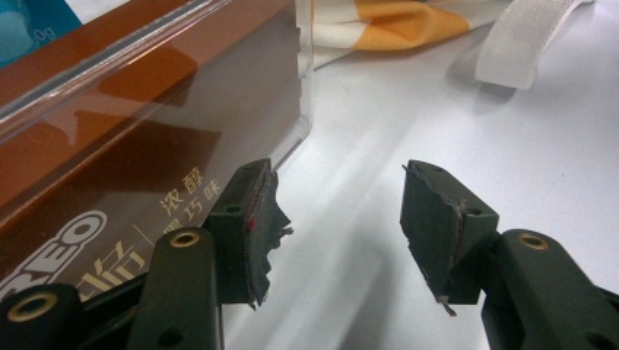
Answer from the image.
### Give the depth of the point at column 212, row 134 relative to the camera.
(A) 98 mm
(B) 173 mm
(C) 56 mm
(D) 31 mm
(A)

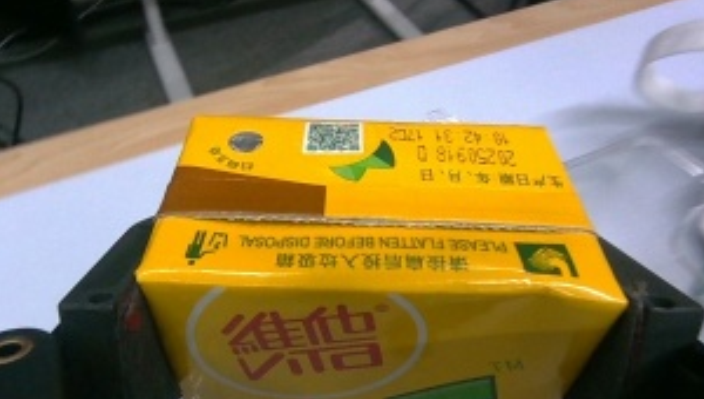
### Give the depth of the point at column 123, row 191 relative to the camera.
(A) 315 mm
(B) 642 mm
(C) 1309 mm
(A)

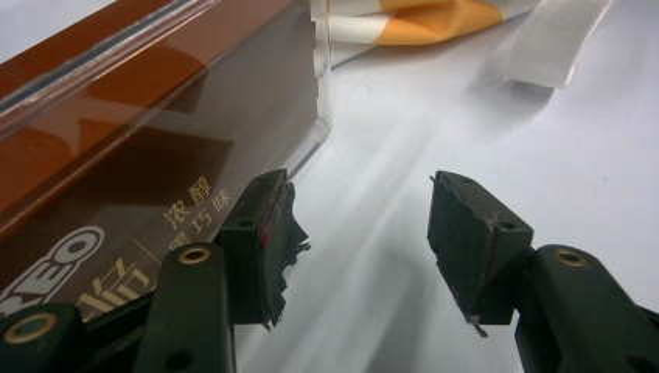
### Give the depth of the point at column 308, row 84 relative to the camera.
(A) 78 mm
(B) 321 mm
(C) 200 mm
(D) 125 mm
(D)

